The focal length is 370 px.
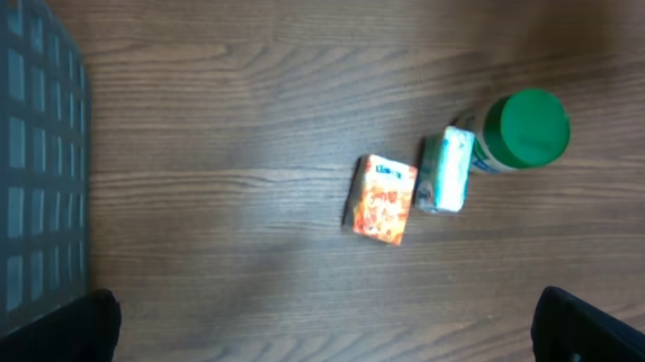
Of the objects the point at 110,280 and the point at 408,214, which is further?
the point at 408,214

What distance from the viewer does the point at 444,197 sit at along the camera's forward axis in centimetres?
32.6

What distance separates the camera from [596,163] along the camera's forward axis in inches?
16.22

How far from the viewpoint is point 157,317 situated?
12.72 inches

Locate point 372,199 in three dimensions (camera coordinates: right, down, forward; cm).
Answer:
(4.5, 1.7, 33.4)

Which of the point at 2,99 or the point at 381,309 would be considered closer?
the point at 2,99

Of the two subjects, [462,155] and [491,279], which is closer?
[462,155]

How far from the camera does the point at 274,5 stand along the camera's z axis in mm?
361

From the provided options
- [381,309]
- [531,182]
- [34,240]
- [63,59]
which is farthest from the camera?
[531,182]

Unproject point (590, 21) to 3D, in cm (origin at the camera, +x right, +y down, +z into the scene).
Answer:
(30.9, -18.4, 42.5)

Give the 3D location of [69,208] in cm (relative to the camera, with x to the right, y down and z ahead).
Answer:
(-18.1, 2.0, 25.4)

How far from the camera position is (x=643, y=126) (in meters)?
0.43

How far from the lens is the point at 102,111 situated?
32.6 cm

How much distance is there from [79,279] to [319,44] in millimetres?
295

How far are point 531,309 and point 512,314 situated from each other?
0.02m

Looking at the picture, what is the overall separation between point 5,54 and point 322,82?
24.9cm

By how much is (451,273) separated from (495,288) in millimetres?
51

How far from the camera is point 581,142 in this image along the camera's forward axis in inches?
16.18

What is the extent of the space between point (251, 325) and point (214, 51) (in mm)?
262

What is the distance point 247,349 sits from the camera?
1.098 feet

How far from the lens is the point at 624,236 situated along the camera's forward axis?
0.41 meters

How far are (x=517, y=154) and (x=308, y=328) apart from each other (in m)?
0.24

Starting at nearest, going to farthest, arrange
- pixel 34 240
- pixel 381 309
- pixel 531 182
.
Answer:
1. pixel 34 240
2. pixel 381 309
3. pixel 531 182
